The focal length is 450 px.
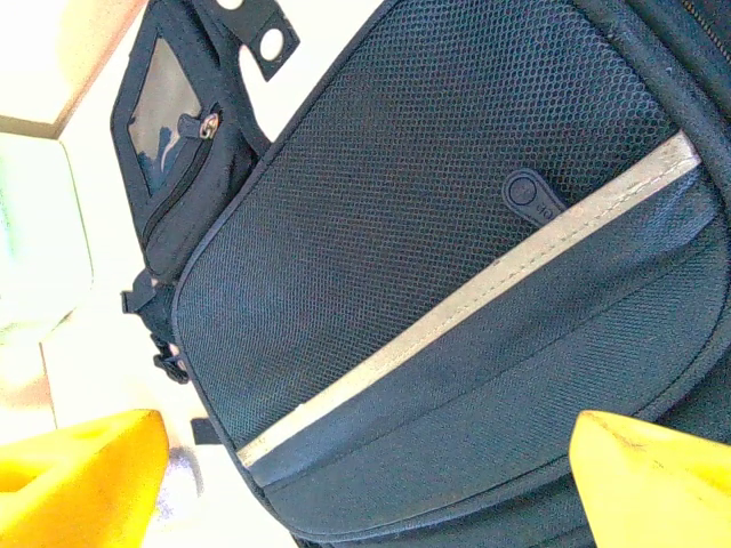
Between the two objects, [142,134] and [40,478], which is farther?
[142,134]

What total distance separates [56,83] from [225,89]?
464mm

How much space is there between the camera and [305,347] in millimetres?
188

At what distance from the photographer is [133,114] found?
0.33m

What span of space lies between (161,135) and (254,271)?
0.516 ft

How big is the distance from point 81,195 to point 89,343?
0.19 meters

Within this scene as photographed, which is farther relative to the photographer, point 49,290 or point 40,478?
point 49,290

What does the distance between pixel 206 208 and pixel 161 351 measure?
24.6 centimetres

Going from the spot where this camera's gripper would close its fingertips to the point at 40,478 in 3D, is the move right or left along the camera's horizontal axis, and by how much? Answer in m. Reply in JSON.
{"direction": "left", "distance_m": 0.048}

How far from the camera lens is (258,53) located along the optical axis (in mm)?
210

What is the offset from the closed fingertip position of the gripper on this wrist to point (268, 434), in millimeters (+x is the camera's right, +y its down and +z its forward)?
(-45, 41, 113)

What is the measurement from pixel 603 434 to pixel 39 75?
2.215 ft

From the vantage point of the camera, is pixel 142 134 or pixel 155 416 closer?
pixel 155 416

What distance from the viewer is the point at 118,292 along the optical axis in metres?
0.51

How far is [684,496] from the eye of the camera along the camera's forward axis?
0.205 feet

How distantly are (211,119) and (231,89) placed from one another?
1.00 inches

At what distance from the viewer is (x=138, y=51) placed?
320 mm

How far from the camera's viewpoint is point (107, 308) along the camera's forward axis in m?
0.53

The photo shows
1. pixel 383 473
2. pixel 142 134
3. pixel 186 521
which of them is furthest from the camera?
pixel 186 521

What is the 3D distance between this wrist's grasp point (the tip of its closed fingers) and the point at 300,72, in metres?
0.17

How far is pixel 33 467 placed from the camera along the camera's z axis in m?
0.07

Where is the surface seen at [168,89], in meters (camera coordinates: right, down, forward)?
(-0.126, -0.119, 0.290)

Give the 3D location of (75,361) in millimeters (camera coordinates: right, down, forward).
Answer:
(-383, 120, 594)

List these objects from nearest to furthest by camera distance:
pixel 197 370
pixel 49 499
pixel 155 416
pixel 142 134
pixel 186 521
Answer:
pixel 49 499 < pixel 155 416 < pixel 197 370 < pixel 142 134 < pixel 186 521

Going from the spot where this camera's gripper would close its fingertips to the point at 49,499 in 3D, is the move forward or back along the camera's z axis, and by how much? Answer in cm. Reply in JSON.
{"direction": "back", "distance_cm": 3.2}

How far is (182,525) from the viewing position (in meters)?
0.45

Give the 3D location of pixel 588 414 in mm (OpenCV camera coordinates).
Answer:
(45, 28, 88)
